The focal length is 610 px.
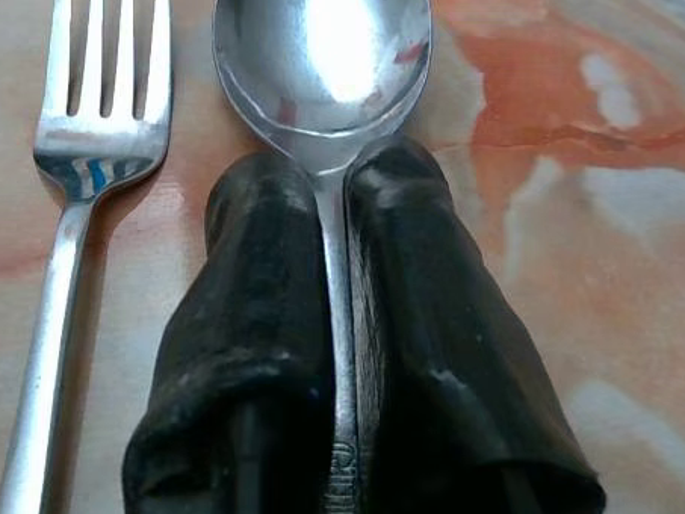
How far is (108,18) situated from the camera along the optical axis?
0.436ft

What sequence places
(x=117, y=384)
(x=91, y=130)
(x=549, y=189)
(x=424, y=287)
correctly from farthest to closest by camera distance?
(x=549, y=189) → (x=91, y=130) → (x=117, y=384) → (x=424, y=287)

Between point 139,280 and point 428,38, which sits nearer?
point 139,280

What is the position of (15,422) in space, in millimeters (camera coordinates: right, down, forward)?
(-45, 23, 81)

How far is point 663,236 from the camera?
0.427 feet

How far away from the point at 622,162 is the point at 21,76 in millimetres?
132

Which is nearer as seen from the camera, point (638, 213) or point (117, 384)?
point (117, 384)

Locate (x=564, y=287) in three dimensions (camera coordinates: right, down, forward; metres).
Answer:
(0.042, 0.006, 0.118)

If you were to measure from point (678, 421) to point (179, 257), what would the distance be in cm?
8.9

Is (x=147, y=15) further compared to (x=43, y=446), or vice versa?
(x=147, y=15)

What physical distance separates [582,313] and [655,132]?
6.0 cm

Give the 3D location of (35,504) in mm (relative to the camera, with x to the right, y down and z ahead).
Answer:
(-39, 31, 75)

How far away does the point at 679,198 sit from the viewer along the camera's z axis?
0.450ft

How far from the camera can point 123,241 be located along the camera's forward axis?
10.2 cm

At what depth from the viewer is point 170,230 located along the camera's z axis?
105 millimetres

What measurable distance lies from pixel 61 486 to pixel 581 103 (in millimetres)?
135

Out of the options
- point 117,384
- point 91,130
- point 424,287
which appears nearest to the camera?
point 424,287

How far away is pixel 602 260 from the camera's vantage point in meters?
0.12

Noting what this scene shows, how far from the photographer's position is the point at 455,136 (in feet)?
0.43

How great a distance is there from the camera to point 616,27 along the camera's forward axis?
170mm

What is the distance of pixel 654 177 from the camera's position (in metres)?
0.14

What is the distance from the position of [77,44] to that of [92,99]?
0.02m

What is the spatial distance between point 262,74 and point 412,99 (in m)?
0.03
